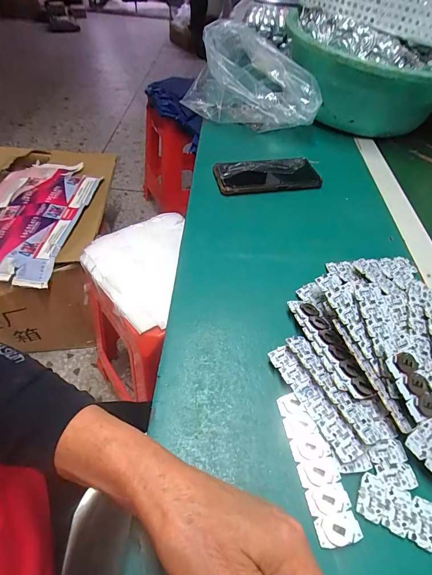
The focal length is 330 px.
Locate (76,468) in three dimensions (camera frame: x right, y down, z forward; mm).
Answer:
(-84, 109, 198)

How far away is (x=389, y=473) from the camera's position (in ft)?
0.835

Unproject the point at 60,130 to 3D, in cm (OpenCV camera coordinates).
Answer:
(-112.3, -113.5, 237.5)

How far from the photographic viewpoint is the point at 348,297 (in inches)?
12.79

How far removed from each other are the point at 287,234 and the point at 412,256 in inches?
6.38

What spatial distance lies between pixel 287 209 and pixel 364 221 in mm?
109

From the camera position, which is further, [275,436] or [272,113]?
[272,113]

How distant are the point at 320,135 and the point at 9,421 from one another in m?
0.678

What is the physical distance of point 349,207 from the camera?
1.602ft

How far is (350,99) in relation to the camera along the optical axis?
0.584 metres

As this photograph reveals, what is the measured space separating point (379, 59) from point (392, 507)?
0.643m

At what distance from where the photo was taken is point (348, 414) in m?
0.269

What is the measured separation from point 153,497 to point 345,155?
0.627 m

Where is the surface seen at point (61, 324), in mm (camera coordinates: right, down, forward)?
(-482, 117, 1031)

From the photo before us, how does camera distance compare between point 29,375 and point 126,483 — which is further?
point 29,375

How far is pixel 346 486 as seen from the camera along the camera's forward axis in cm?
24.7

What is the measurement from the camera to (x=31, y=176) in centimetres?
120.0

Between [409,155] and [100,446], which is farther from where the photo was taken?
[409,155]

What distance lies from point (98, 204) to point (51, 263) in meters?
0.264

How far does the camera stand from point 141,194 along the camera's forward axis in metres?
1.793

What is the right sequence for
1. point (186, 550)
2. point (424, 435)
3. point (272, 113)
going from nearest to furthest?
point (186, 550), point (424, 435), point (272, 113)

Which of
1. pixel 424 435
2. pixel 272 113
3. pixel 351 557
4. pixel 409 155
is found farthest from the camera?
pixel 409 155

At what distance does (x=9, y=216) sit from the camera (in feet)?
3.414
